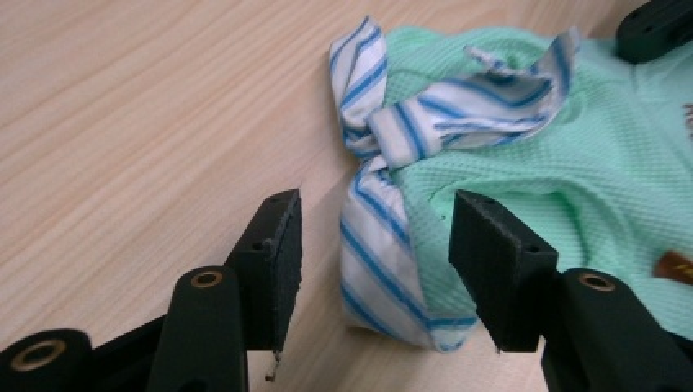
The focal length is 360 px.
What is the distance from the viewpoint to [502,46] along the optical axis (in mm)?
169

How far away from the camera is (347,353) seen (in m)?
0.122

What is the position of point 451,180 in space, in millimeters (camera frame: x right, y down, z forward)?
(38, -6, 129)

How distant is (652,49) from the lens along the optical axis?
0.574 feet

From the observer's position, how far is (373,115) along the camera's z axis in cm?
12.9

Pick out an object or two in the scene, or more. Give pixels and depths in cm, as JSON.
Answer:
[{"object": "striped collar", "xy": [384, 262], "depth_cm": 10.1}]

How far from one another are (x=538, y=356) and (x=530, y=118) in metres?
0.086

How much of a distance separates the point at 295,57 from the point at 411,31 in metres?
0.059

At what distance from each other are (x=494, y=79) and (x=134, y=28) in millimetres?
175

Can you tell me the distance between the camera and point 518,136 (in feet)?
0.414

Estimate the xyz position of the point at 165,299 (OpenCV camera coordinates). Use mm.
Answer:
(-64, 37, 125)

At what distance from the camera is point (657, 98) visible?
0.177 m

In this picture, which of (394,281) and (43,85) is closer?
(394,281)

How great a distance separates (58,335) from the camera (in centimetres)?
5.5

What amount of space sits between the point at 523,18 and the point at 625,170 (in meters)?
0.105

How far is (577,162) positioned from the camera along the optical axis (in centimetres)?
14.0

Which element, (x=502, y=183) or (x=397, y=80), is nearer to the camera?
(x=502, y=183)
